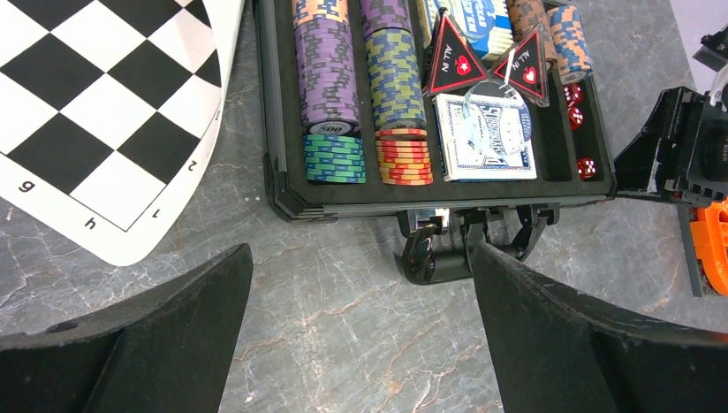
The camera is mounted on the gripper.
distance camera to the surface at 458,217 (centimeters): 33.3
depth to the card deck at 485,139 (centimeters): 28.9
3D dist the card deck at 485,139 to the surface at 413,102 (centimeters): 6.9
